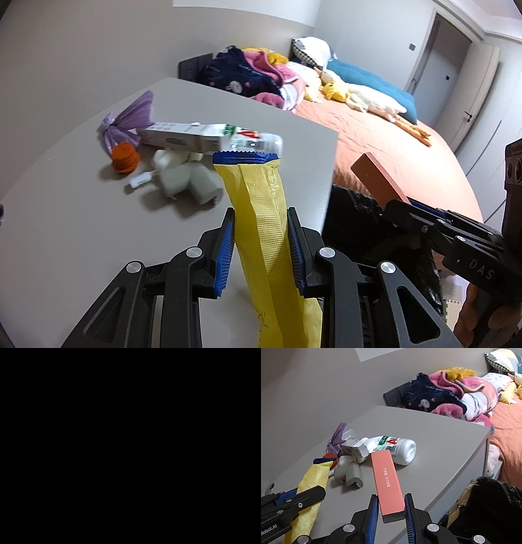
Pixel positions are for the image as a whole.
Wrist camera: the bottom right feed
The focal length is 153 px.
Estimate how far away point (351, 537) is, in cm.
7.3
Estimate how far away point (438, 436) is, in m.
0.345
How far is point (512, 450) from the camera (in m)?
0.556
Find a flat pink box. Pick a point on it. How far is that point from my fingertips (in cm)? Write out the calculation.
Where the fingertips would meet: at (392, 503), depth: about 12.9 cm
Flat pink box: at (387, 480), depth: about 12.4 cm
Ahead = object depth - fingertip depth = 12.4 - 12.9 = -0.5 cm
Right of the fingertips: about -0.4 cm
Down from the fingertips: about -2.1 cm
Total distance = sqrt(ahead^2 + right^2 + down^2) = sqrt((-0.5)^2 + (-0.4)^2 + (-2.1)^2) = 2.2 cm
